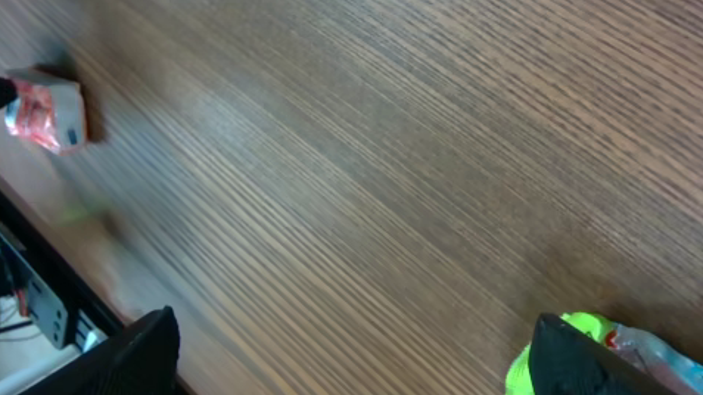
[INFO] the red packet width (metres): 0.059
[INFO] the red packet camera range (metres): 0.340
